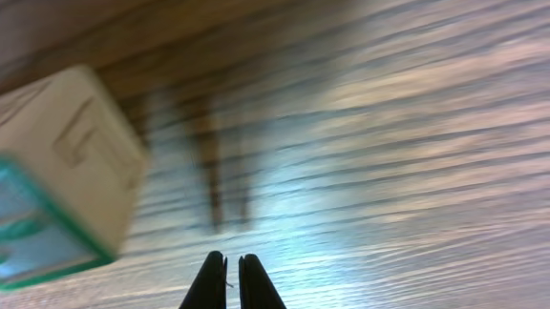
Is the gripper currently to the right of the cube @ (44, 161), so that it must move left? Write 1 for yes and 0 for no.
1
